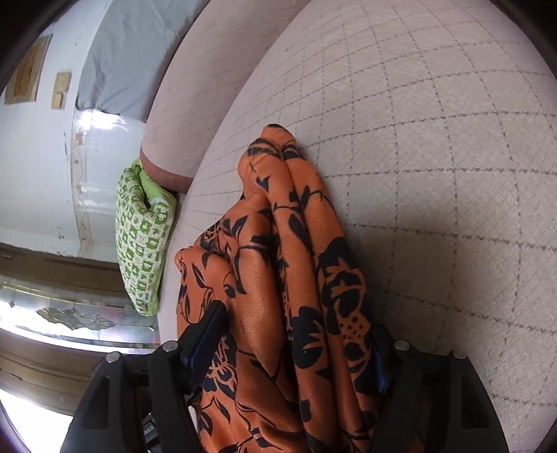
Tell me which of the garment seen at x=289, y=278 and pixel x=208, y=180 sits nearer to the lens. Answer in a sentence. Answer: Of pixel x=208, y=180 and the garment seen at x=289, y=278, the one nearer the lens is the garment seen at x=289, y=278.
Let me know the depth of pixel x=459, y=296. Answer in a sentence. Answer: The camera is separated from pixel x=459, y=296 by 0.071 m.
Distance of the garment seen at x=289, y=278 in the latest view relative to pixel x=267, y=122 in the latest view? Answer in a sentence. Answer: Going straight from pixel x=267, y=122 in the latest view to the garment seen at x=289, y=278 in the latest view covers 0.225 m.
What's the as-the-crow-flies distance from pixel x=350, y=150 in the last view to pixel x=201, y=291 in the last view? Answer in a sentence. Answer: Pixel x=350, y=150 in the last view and pixel x=201, y=291 in the last view are 0.177 m apart.
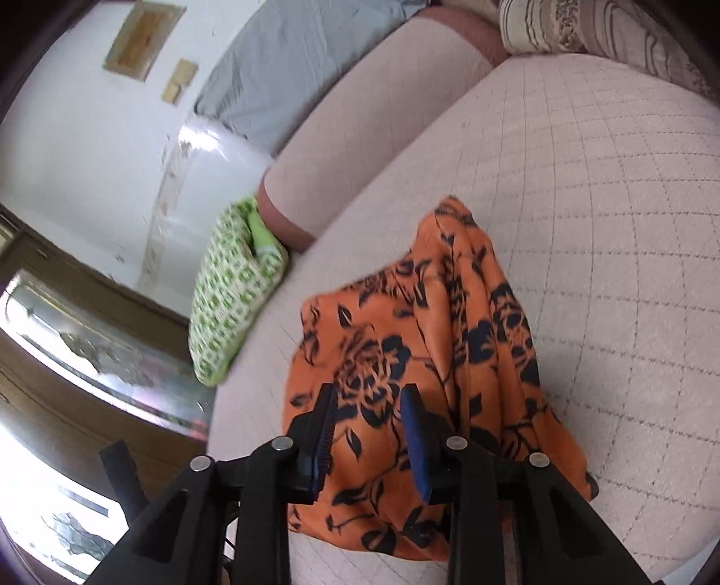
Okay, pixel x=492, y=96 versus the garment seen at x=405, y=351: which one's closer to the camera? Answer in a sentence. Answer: Weighing pixel x=492, y=96 against the garment seen at x=405, y=351 for camera distance, the nearer is the garment seen at x=405, y=351.
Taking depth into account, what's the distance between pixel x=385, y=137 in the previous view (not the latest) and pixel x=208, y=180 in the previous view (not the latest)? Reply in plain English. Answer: Straight-line distance, pixel x=385, y=137 in the previous view (not the latest) to pixel x=208, y=180 in the previous view (not the latest): 0.361 m.
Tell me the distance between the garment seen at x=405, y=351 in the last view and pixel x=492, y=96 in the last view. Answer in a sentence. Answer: The garment seen at x=405, y=351 in the last view and pixel x=492, y=96 in the last view are 0.451 m apart.
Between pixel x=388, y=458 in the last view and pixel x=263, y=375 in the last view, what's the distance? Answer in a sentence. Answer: The direct distance between pixel x=388, y=458 in the last view and pixel x=263, y=375 in the last view works out to 0.456 m.
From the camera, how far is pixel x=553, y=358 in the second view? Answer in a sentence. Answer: The camera is separated from pixel x=553, y=358 in the second view by 0.142 m.
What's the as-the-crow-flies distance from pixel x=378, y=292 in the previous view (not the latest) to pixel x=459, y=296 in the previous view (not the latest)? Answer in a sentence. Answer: The distance from pixel x=378, y=292 in the previous view (not the latest) to pixel x=459, y=296 in the previous view (not the latest) is 0.047 m.
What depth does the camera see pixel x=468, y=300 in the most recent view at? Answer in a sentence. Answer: The camera sees pixel x=468, y=300 in the most recent view at a depth of 0.162 m.
